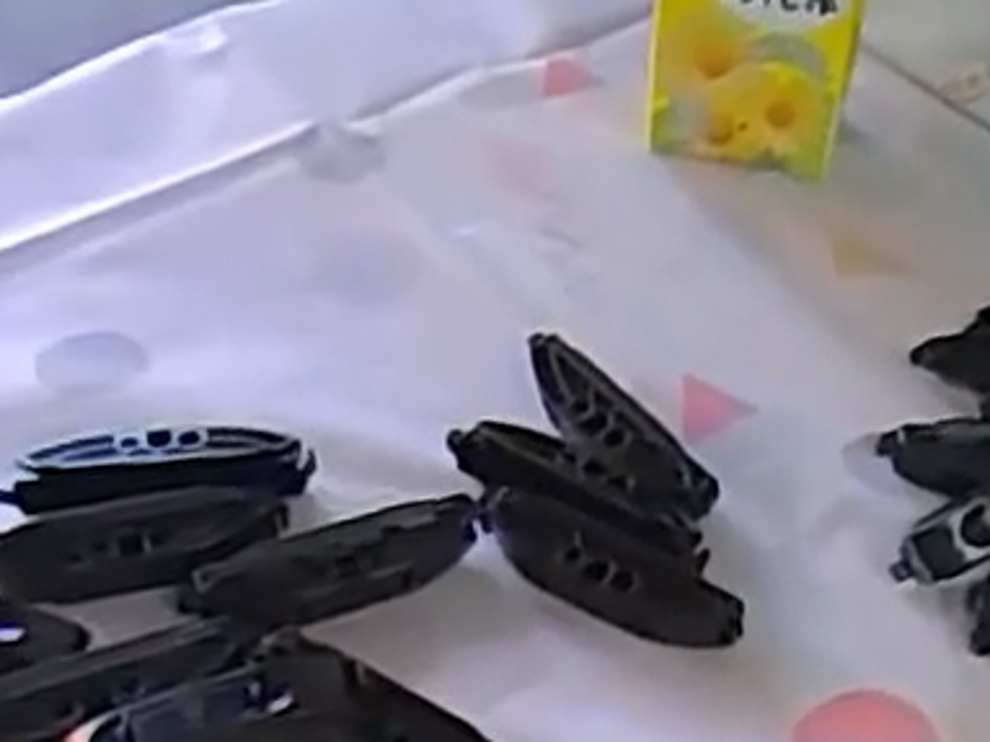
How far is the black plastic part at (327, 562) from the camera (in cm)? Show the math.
Edges: (178, 608), (480, 521)
Real size ≈ 8.5 cm
Size in pixels = √((480 − 178)² + (608 − 521)²) = 314 px
Focal length ≈ 1710 px
Distance from the camera = focal length × real size ÷ size in pixels = 1710 × 8.5 ÷ 314 = 46.3 cm
